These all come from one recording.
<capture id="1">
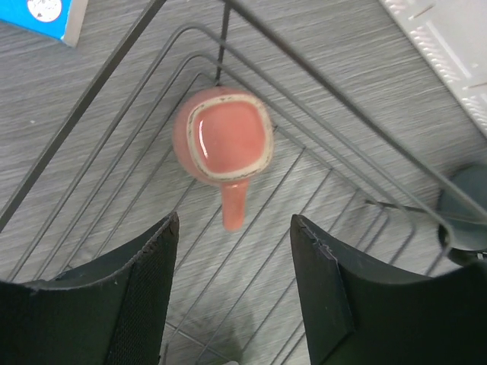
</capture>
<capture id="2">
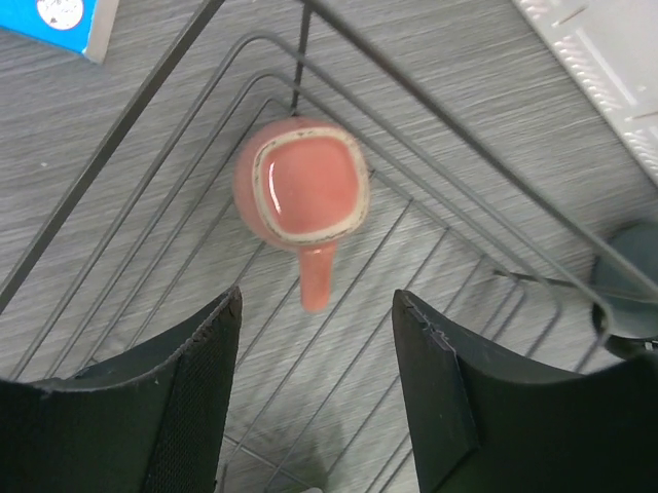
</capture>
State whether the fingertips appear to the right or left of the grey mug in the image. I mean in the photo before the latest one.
Left.
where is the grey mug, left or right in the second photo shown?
Right.
